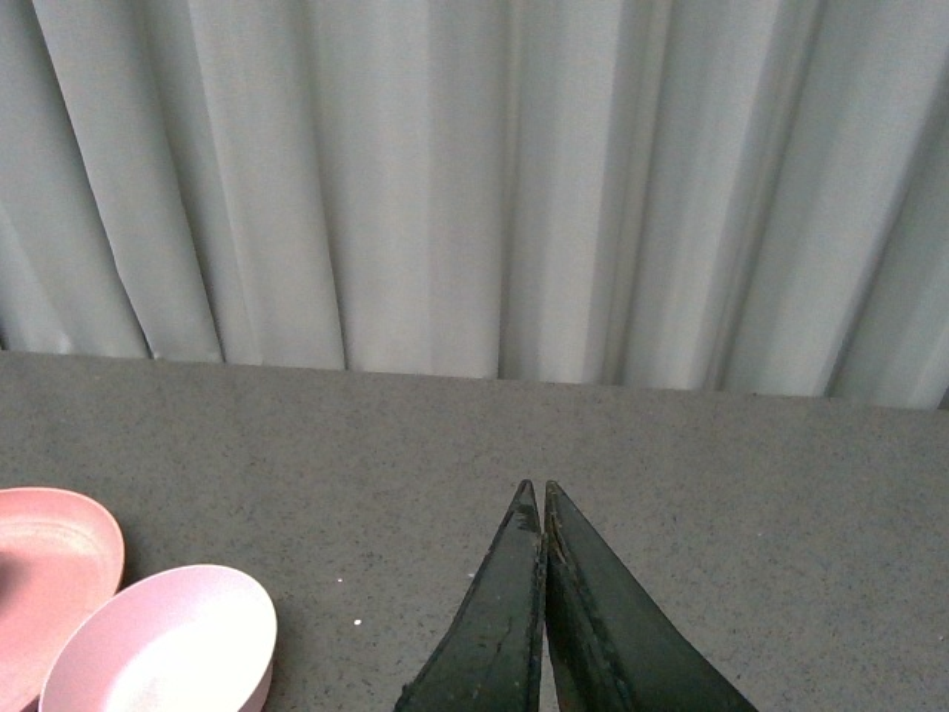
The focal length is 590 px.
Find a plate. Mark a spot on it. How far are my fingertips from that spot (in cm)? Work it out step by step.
Where the fingertips would meet: pixel (521, 496), depth ~ 10.0 cm
Plate: pixel (183, 641), depth ~ 37.5 cm
Ahead = object depth - fingertip depth = 37.5 - 10.0 = 27.5 cm
Right of the fingertips ~ -19.5 cm
Down from the fingertips ~ 15.6 cm
Total distance = sqrt(ahead**2 + right**2 + down**2) = sqrt(27.5**2 + (-19.5)**2 + 15.6**2) = 37.1 cm
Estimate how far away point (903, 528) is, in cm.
48.0
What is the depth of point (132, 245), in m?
0.587
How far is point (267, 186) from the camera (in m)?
0.552
